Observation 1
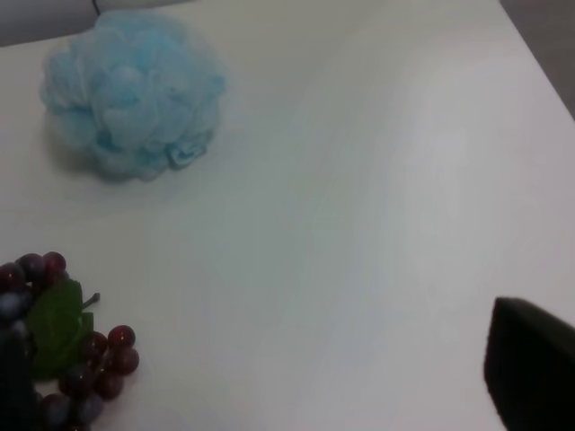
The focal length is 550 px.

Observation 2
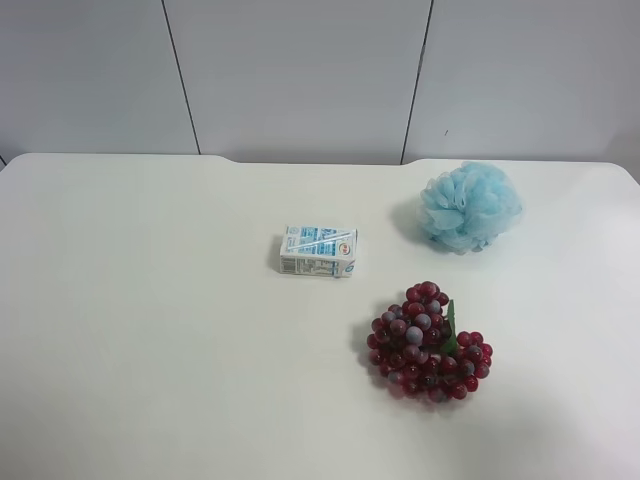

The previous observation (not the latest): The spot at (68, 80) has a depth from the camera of forty-one centimetres.
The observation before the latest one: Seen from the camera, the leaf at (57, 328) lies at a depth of thirty-six centimetres.
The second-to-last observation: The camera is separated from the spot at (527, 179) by forty-five centimetres.
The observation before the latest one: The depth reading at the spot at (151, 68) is forty-one centimetres.
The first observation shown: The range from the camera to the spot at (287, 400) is thirty-six centimetres.
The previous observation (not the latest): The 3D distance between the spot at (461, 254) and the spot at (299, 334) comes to thirteen centimetres.
